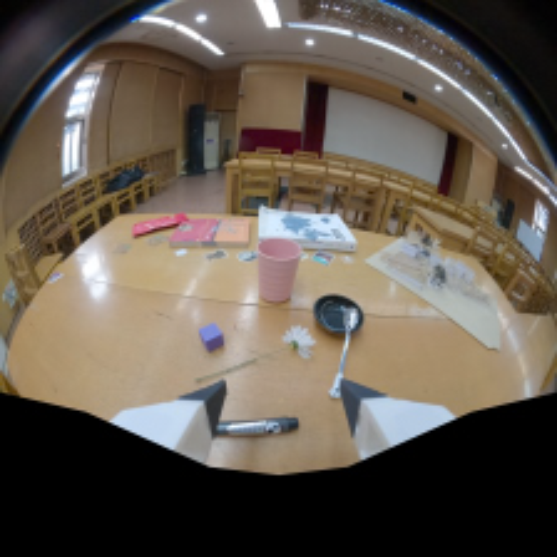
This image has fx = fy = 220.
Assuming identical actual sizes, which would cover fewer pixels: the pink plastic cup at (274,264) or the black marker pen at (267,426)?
the pink plastic cup
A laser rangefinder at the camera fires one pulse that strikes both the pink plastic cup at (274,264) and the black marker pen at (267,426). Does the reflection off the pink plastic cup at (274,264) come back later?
yes
